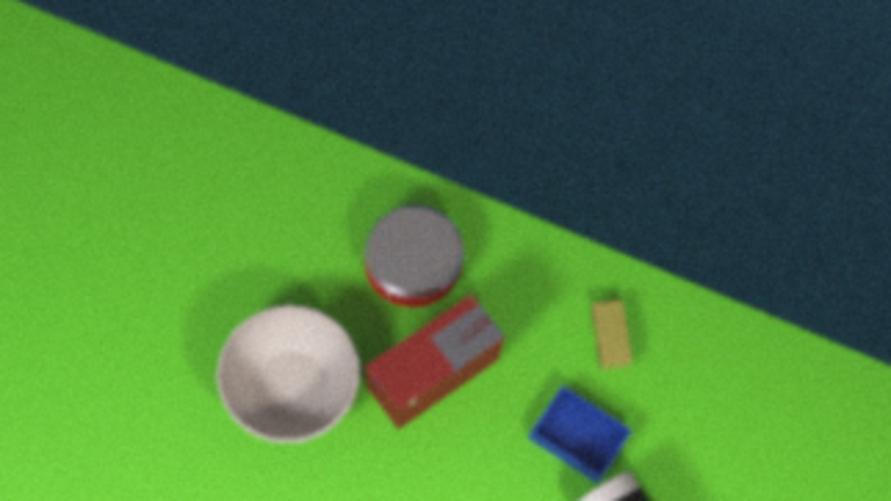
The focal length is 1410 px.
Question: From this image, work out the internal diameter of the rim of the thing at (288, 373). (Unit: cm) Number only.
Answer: 11.2

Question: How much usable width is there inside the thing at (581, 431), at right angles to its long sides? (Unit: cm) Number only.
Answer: 4.4

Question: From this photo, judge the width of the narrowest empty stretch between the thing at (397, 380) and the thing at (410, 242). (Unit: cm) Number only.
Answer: 2.7

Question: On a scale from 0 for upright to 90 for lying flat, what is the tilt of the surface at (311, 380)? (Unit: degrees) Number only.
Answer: 89

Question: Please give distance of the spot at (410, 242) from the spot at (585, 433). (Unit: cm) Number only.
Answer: 21.9

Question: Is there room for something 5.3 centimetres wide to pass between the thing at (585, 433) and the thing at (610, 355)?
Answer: no

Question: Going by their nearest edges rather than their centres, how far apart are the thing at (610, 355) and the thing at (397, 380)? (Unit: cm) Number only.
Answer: 8.5

